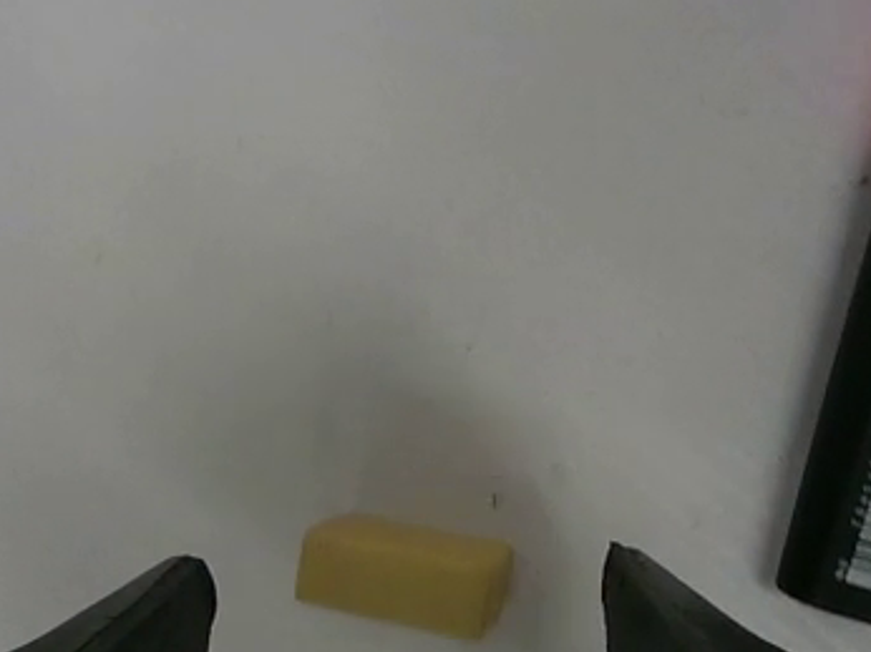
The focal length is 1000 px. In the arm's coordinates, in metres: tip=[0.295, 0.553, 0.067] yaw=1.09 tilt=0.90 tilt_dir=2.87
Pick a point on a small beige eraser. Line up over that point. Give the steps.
Small beige eraser: pixel (388, 570)
Going straight down, the gripper lands at: (424, 564)
Offset right in the image ≈ -0.005 m
Offset up in the image ≈ -0.001 m
Image right, in the arm's axes = (cos(yaw), sin(yaw)) = (cos(1.09), sin(1.09)) = (0.462, 0.887)
Image up, in the arm's axes = (-sin(yaw), cos(yaw)) = (-0.887, 0.462)
Move = offset right × image right + offset up × image up = -0.005 × (0.462, 0.887) + (-0.001) × (-0.887, 0.462) = (-0.001, -0.005) m
New position = tip + move = (0.295, 0.553) + (-0.001, -0.005) = (0.294, 0.548) m
Length of the move = √((-0.001)² + (-0.005)²) = 0.005 m
Lined up before the move (within 0.02 m)? 0.005 < 0.02, so yes
